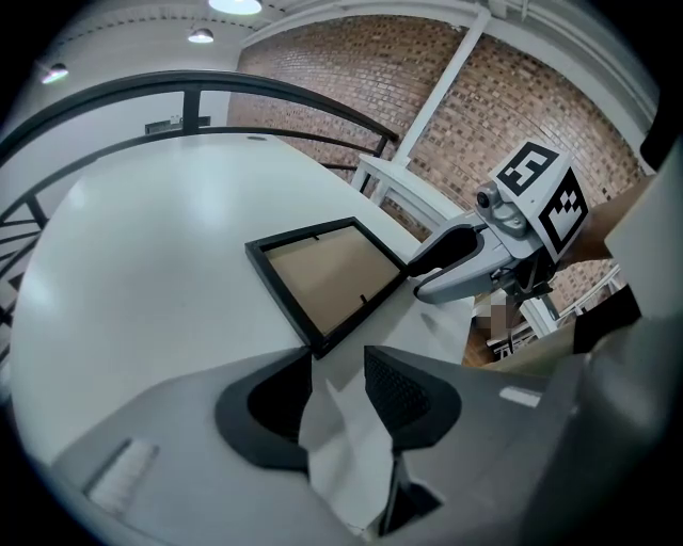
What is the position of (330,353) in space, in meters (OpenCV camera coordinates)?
(-0.009, 0.064, 0.115)

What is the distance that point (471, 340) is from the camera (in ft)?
4.253

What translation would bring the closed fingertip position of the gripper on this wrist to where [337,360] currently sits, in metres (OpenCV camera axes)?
(-0.011, 0.016, 0.004)

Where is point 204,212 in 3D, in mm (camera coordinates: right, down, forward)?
(-163, -69, 151)

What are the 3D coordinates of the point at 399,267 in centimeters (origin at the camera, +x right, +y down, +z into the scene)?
(7.3, -0.4, 19.8)

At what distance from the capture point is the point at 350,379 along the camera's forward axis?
108 mm

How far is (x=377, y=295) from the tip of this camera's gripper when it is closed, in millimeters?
60

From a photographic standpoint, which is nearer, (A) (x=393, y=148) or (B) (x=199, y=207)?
(B) (x=199, y=207)

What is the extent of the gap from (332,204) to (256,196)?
121 mm

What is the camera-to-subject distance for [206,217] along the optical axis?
14.9cm

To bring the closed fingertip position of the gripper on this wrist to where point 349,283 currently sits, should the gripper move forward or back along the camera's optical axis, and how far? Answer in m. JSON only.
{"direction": "forward", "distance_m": 0.047}

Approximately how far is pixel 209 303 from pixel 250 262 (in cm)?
5.1

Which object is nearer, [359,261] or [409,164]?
[359,261]

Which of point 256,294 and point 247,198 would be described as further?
point 247,198

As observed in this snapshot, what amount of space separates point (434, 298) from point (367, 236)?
117 mm

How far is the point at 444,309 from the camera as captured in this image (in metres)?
0.195

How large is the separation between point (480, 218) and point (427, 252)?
7.1 cm

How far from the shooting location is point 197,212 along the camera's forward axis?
0.485 feet

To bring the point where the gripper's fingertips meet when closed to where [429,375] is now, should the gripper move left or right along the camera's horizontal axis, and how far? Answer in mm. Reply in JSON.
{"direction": "right", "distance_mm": 28}

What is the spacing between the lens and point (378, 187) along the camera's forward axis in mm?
1379

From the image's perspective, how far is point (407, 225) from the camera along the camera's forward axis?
5.130ft

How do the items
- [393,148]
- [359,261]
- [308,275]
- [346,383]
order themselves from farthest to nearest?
[393,148] > [359,261] > [308,275] > [346,383]

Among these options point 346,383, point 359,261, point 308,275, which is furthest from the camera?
point 359,261

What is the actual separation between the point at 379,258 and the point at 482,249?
0.371 ft

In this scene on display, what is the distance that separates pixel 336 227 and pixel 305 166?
0.252 metres

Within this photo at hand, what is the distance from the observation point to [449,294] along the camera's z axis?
12.9 cm

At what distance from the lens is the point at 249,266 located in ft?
0.444
